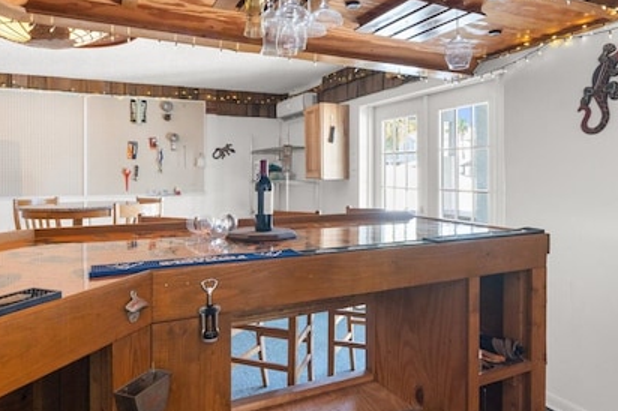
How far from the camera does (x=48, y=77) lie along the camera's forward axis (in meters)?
4.78

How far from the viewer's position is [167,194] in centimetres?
537

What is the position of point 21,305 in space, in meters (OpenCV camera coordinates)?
(-0.46, 0.16, 0.70)

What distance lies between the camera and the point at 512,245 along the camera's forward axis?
155cm

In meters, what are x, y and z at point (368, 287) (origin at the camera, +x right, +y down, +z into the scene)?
(0.17, 0.24, 1.27)

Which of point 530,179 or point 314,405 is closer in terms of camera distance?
point 314,405

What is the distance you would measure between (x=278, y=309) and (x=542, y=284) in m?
0.98

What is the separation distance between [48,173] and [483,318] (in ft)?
15.6

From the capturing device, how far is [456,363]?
1.52m

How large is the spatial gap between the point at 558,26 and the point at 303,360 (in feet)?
8.01

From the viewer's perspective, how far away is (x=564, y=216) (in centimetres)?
247

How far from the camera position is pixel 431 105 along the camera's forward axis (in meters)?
3.55

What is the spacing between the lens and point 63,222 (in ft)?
14.6

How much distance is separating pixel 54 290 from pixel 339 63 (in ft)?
7.55

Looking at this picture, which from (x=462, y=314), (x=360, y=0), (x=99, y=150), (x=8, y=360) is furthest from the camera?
(x=99, y=150)

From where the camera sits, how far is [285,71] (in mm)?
4555

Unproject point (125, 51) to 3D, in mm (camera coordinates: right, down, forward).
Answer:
(-1632, -1369, 3774)

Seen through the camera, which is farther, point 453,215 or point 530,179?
point 453,215

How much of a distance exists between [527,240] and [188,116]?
4.68 m

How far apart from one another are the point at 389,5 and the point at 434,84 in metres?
1.51

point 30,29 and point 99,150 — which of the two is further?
point 99,150

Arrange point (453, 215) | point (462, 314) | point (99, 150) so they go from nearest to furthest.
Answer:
point (462, 314) < point (453, 215) < point (99, 150)

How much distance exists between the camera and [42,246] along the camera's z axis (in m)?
1.37
